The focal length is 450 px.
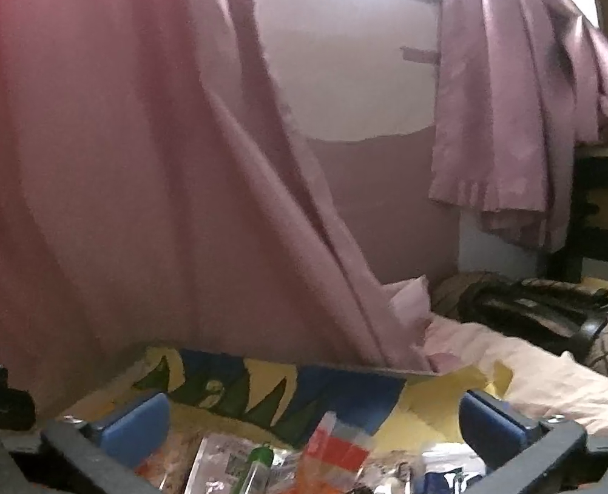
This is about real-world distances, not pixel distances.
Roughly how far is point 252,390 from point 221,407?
0.106ft

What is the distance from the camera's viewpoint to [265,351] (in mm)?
429

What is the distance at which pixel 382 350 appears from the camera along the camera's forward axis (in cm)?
37.6

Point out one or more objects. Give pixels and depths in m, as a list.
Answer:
- orange-red pouch (327, 463): 0.208 m
- green tube (252, 479): 0.268 m

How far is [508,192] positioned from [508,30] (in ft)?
0.845

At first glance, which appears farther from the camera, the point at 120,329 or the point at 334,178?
the point at 334,178

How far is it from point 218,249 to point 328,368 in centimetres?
15.5

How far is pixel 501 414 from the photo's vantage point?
106mm

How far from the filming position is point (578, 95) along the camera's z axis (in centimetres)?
57.1

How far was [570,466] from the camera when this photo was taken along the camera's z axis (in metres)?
0.071

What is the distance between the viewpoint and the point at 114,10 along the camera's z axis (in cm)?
38.7

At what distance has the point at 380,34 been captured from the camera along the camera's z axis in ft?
1.988

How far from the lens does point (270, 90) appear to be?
0.392m

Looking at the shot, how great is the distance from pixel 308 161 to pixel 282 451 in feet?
0.790

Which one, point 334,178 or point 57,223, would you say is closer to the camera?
point 57,223

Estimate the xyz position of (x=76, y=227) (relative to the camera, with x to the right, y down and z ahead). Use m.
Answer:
(-0.216, -0.022, 0.395)

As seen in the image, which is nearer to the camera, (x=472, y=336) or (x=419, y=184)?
(x=472, y=336)

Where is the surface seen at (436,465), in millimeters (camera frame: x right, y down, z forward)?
(80, 131, 243)
